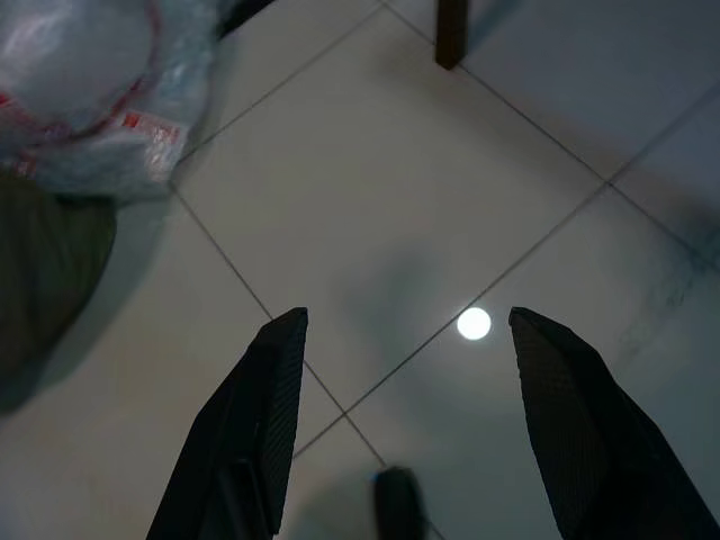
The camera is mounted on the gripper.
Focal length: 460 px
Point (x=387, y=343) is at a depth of 70.7 centimetres.
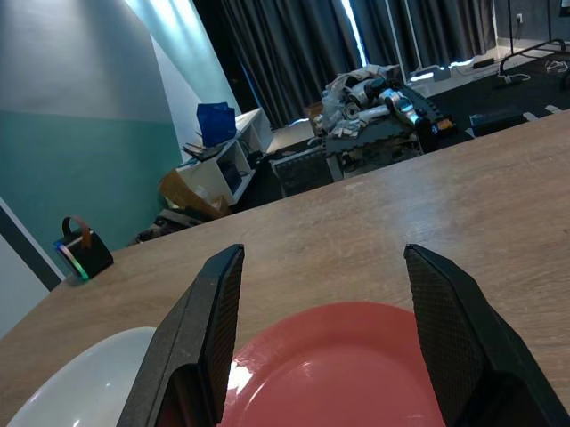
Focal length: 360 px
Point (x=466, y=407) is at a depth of 7.2 centimetres.
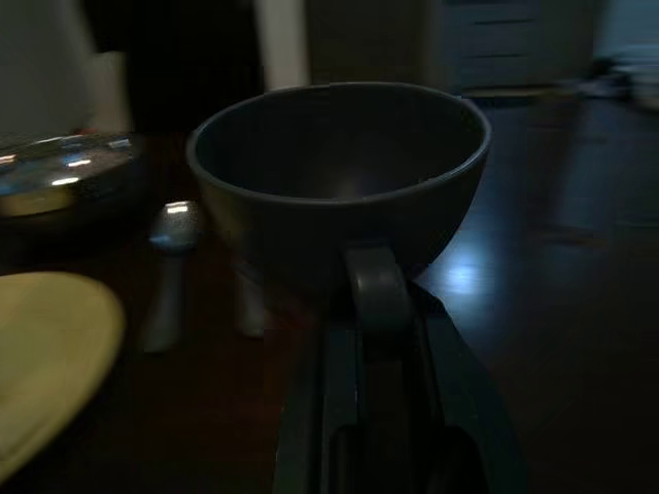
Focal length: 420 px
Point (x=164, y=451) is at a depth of 19.6 centimetres.
